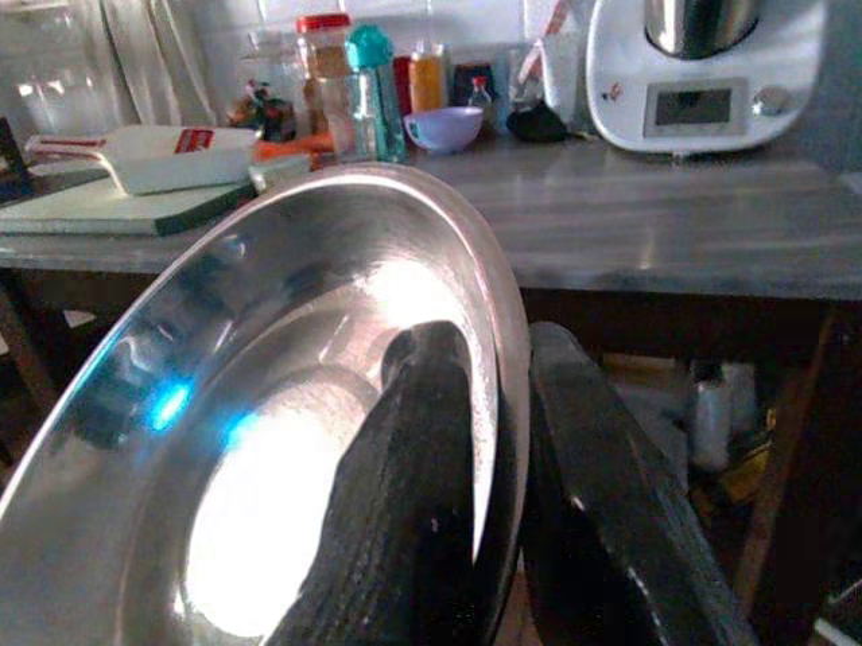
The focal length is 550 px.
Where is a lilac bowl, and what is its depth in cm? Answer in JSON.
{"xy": [438, 131], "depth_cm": 89.7}
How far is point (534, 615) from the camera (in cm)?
7.0
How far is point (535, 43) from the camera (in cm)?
93.3
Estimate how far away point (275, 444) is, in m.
0.168
